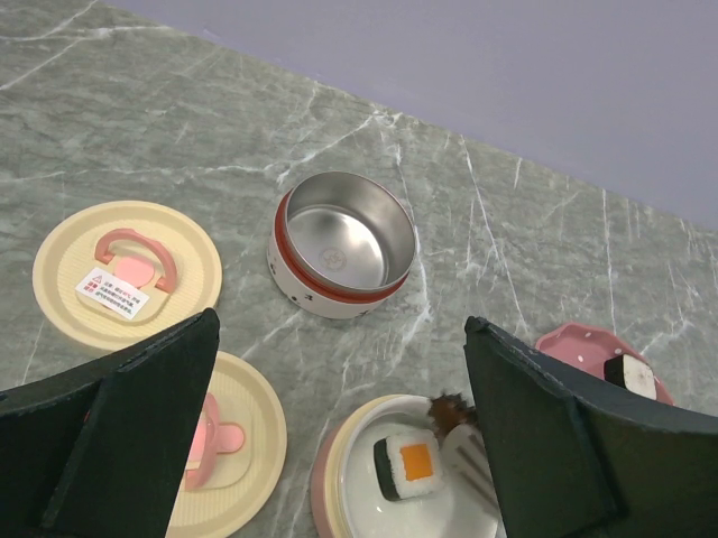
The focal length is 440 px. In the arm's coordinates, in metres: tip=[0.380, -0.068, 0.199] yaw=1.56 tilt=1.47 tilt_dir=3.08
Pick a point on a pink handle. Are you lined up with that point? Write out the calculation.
Pink handle: pixel (168, 283)
Going straight down, the gripper lands at: (245, 430)
Offset right in the picture ≈ -0.067 m
Offset up in the picture ≈ 0.090 m
Picture right, in the arm's axes = (cos(yaw), sin(yaw)) = (cos(1.56), sin(1.56)) = (0.011, 1.000)
Picture up, in the arm's axes = (-sin(yaw), cos(yaw)) = (-1.000, 0.011)
Move = offset right × picture right + offset up × picture up = -0.067 × (0.011, 1.000) + 0.090 × (-1.000, 0.011) = (-0.091, -0.066) m
Target = tip + move = (0.380, -0.068) + (-0.091, -0.066) = (0.289, -0.134) m
Distance to move = √((-0.091)² + (-0.066)²) = 0.112 m
Lined up (within 0.02 m)? 0.112 ≥ 0.02, so no
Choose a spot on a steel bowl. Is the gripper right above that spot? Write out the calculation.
Steel bowl: pixel (350, 232)
Going straight down, the gripper lands at: (245, 430)
Offset right in the picture ≈ 0.067 m
Offset up in the picture ≈ 0.179 m
Picture right, in the arm's axes = (cos(yaw), sin(yaw)) = (cos(1.56), sin(1.56)) = (0.011, 1.000)
Picture up, in the arm's axes = (-sin(yaw), cos(yaw)) = (-1.000, 0.011)
Move = offset right × picture right + offset up × picture up = 0.067 × (0.011, 1.000) + 0.179 × (-1.000, 0.011) = (-0.178, 0.069) m
Target = tip + move = (0.380, -0.068) + (-0.178, 0.069) = (0.202, 0.001) m
Distance to move = √((-0.178)² + 0.069²) = 0.191 m
Lined up (within 0.02 m)? 0.191 ≥ 0.02, so no
